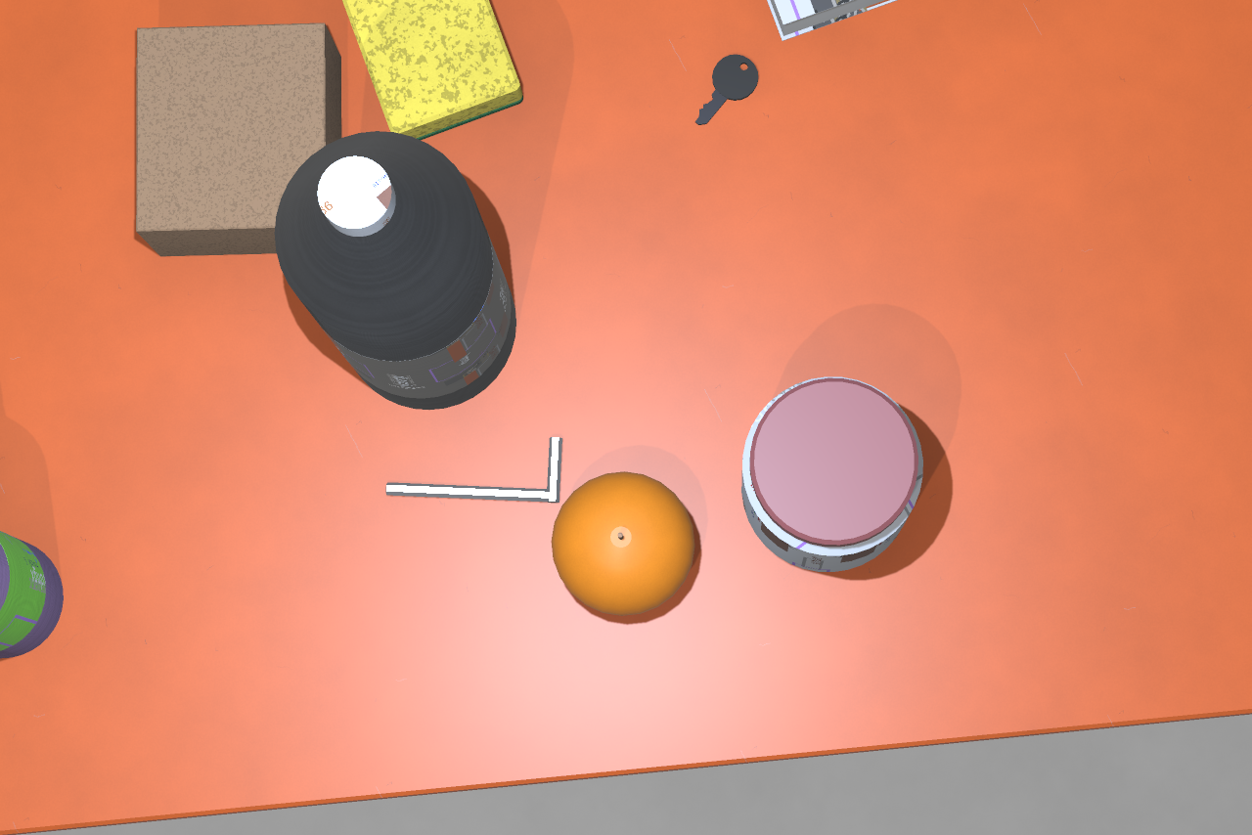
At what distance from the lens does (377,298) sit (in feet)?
4.186

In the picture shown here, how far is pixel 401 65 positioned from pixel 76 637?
12.93 inches

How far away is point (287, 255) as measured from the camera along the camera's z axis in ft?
4.236

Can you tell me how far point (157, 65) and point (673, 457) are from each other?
319 millimetres

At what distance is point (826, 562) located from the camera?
145.2 cm

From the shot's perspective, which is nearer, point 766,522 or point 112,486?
point 766,522

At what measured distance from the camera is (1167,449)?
1510mm

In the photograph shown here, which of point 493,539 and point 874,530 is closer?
point 874,530

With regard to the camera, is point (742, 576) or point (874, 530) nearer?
point (874, 530)

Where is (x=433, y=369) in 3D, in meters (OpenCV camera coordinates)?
(-0.089, -0.022, 1.408)

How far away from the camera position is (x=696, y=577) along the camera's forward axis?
1.509 m

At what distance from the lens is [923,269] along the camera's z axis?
1.526 meters

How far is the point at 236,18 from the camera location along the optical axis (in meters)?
1.556

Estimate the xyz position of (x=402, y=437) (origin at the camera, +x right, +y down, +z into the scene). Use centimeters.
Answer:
(-11.2, 1.0, 152.3)

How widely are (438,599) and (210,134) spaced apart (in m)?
0.255

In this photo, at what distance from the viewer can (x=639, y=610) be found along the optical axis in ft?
4.815

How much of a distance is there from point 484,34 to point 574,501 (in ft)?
0.795
